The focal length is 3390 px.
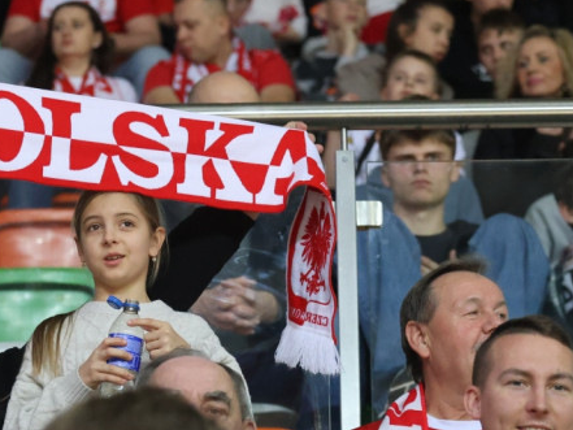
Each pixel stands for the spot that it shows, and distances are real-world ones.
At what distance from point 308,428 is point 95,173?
840 millimetres

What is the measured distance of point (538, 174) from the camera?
8773mm

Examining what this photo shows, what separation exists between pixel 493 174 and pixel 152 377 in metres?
2.17

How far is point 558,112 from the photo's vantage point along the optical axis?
8.96 m

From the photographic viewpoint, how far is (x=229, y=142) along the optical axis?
8.58 meters

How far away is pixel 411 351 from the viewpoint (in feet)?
26.5

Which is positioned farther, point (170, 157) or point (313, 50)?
point (313, 50)

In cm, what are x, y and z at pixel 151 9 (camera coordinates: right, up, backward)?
(-57, 87, -1427)

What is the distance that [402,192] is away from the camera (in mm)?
8783

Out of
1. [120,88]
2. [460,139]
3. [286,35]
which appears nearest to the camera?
[460,139]

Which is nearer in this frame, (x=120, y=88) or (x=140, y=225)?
(x=140, y=225)

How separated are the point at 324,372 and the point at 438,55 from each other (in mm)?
5074

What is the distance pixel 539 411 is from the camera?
21.1 feet

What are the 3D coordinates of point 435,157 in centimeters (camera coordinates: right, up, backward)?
(41, 16, -939)

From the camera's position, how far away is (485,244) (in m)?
8.67

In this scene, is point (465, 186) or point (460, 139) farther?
point (460, 139)

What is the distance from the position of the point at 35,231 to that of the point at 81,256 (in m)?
1.32

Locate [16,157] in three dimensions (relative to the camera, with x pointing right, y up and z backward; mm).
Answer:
(-679, 144, -8497)

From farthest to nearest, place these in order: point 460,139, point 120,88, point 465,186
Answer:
point 120,88 > point 460,139 > point 465,186

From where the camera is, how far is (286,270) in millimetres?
8592

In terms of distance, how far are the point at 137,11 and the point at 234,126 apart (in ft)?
18.3

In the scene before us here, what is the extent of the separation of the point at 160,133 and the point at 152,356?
4.59ft

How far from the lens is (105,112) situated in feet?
28.1
